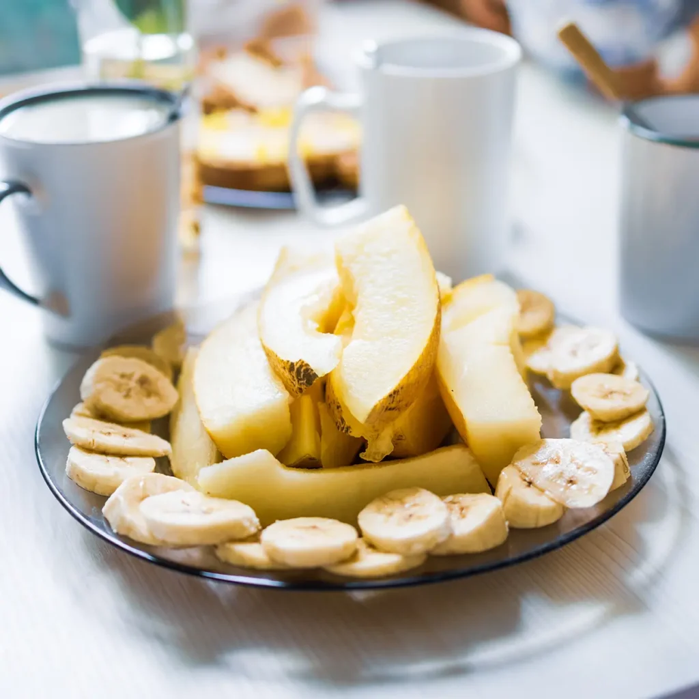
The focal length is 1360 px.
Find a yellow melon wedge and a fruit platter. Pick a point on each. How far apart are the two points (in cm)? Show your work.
Yellow melon wedge: at (337, 484), depth ≈ 50.9 cm
Fruit platter: at (353, 427), depth ≈ 51.6 cm
Offset in the image plane ≈ 2.2 cm
Depth offset = 51.6 - 50.9 = 0.7 cm
Distance = √(offset in the image plane² + depth offset²) = √(2.2² + 0.7²) = 2.3 cm
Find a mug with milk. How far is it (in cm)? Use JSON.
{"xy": [430, 142], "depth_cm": 71.3}
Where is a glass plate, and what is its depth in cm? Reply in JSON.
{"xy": [319, 578], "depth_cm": 46.7}
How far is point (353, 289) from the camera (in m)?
0.553
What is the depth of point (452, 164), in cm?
71.9
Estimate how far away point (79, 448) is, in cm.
53.4
